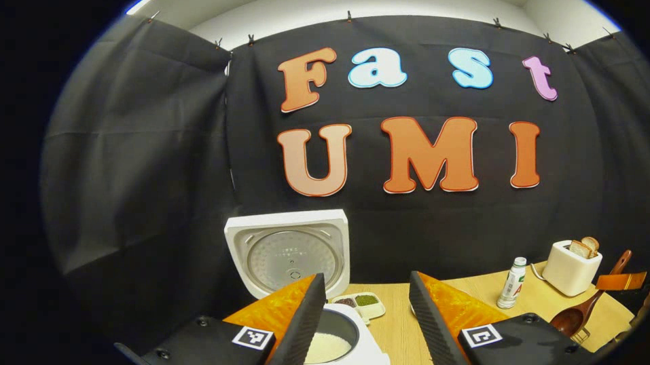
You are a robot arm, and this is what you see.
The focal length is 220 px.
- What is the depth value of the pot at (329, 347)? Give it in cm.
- About 37.6 centimeters from the camera.
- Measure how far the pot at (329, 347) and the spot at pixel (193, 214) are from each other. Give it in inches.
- Straight line: 28.5 inches.
